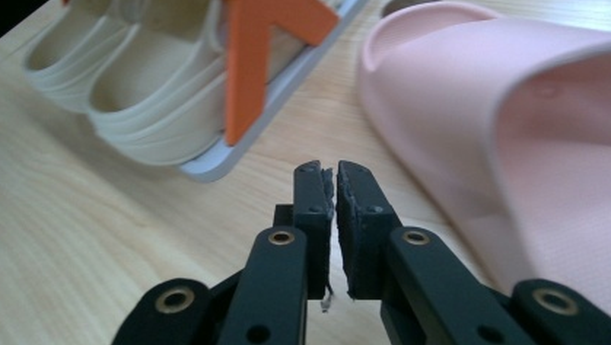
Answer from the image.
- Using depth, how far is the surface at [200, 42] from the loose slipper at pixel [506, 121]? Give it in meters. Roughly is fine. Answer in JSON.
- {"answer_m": 0.18}
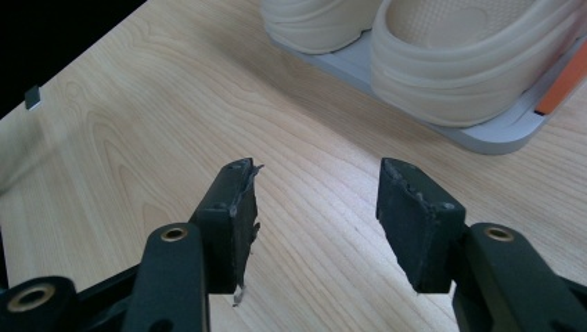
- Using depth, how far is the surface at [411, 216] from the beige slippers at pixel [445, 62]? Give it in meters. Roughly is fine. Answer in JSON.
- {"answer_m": 0.09}
